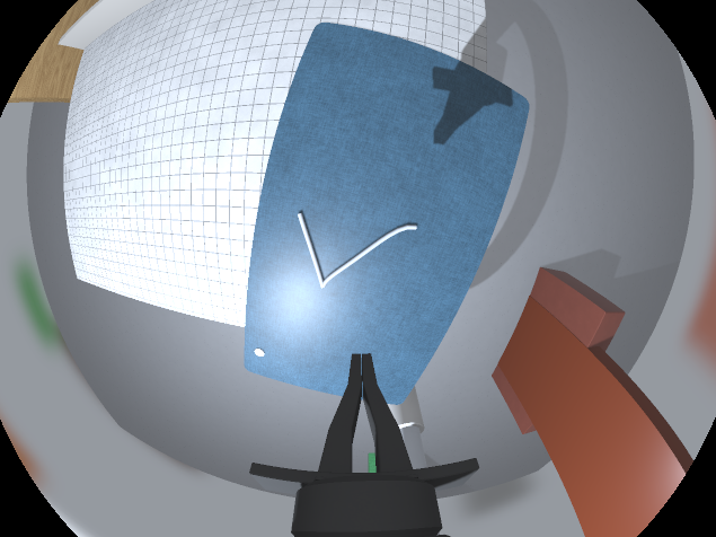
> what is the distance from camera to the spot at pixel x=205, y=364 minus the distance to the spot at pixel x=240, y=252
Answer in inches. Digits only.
41.1
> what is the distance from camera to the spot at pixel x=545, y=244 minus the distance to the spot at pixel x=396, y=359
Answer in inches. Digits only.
25.0
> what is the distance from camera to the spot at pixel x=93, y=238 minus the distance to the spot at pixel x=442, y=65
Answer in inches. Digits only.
3.7
